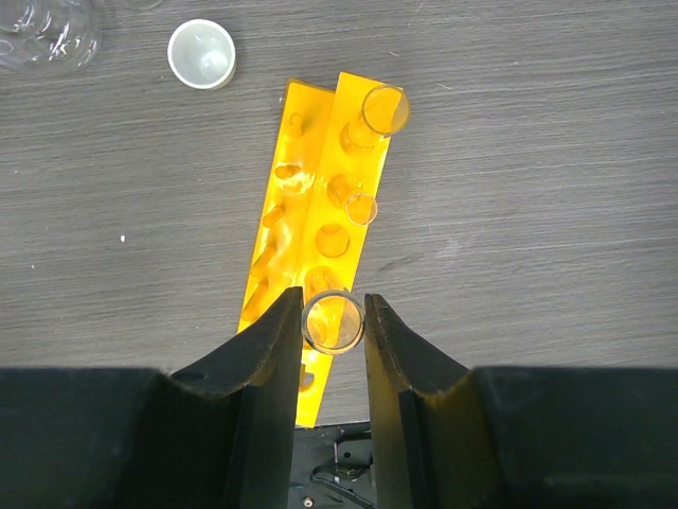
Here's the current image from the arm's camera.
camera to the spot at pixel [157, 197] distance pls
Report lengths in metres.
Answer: The camera is 0.337 m from the spot at pixel [157, 197].
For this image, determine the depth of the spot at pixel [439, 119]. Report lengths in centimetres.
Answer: The camera is 33.4 cm from the spot at pixel [439, 119].
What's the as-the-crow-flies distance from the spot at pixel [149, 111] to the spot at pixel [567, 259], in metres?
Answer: Around 0.370 m.
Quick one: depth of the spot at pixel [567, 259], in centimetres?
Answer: It's 36.2 cm away.
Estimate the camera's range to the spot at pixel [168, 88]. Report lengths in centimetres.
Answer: About 32.1 cm from the camera.
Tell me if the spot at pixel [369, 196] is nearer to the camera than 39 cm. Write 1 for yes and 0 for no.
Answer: 1
